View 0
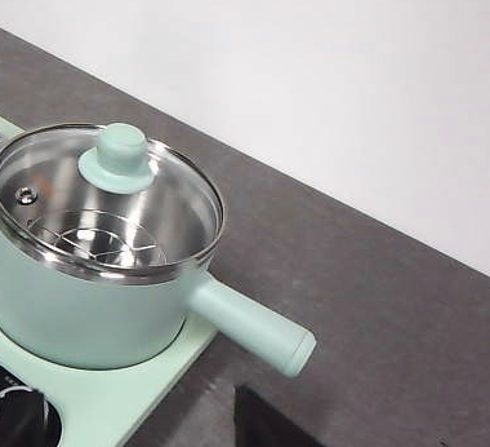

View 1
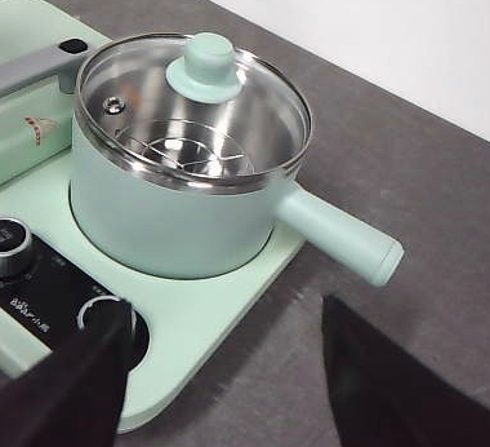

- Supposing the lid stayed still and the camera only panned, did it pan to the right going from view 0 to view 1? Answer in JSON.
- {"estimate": "no"}
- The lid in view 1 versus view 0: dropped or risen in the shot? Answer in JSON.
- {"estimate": "risen"}
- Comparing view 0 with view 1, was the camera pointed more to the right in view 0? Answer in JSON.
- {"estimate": "yes"}
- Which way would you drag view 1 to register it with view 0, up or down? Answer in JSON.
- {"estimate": "down"}
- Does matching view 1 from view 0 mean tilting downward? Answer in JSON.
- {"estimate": "yes"}
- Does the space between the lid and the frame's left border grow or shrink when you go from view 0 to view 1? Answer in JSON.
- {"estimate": "grow"}
